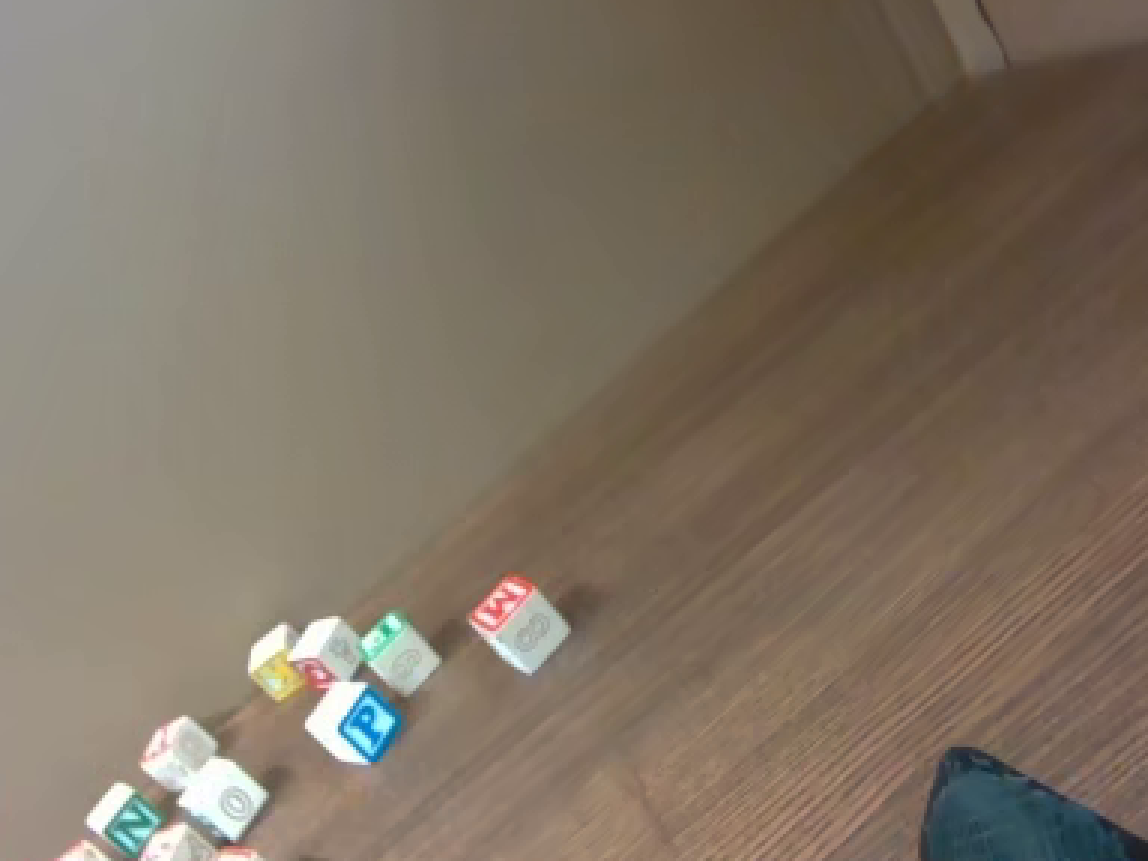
How wide is the blue-lettered cube located at 351,721 where the fingers would close on it?
Answer: Something like 0.042m.
camera to the blue-lettered cube located at 351,721 distance pls
Answer: Approximately 0.488m.
